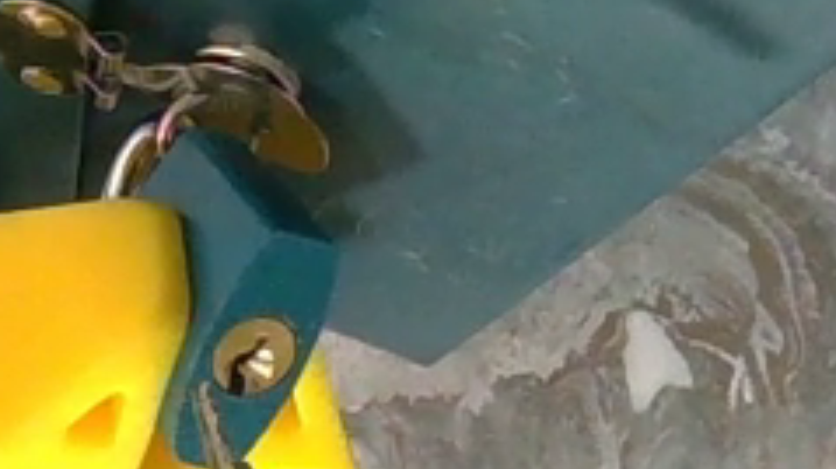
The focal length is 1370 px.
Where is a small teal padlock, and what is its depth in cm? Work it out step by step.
Position in the image: (260, 260)
Endpoints: (231, 141), (254, 445)
Size in the image = √((254 − 231)² + (445 − 141)²) = 305 px
True size ≈ 2.7 cm
Distance = focal length × true size / size in the image = 1370 × 2.7 / 305 = 12.1 cm
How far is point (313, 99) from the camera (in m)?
0.13
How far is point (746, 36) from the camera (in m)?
0.10
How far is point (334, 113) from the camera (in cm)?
13.1
